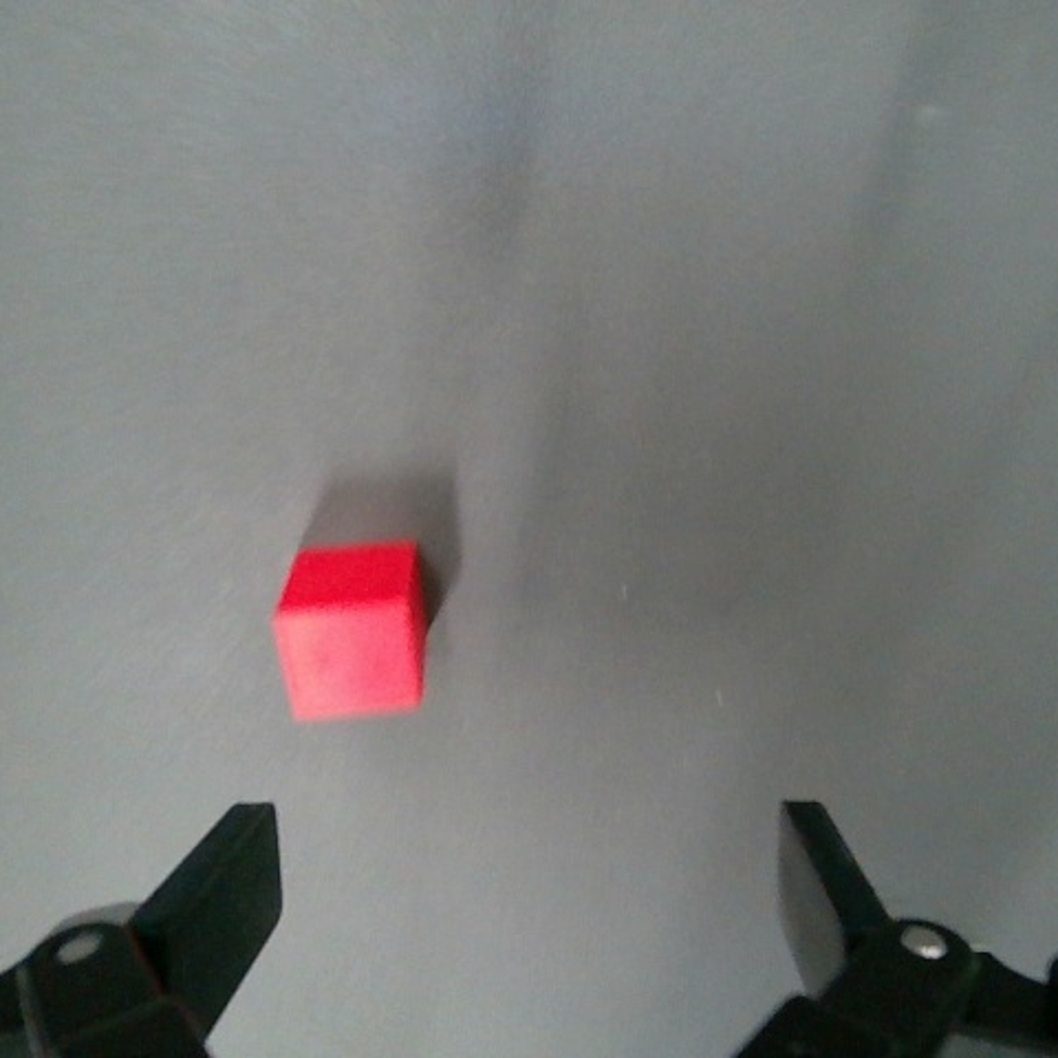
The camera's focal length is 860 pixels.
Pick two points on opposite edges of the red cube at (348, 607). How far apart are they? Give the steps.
Real span ≈ 4.9 cm
Opposite edges: (343, 548), (358, 715)
Span in the image = √((358 - 343)² + (715 - 548)²) = 168 px
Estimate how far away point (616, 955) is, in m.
0.354
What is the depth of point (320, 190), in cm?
21.1
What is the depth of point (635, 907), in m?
0.341
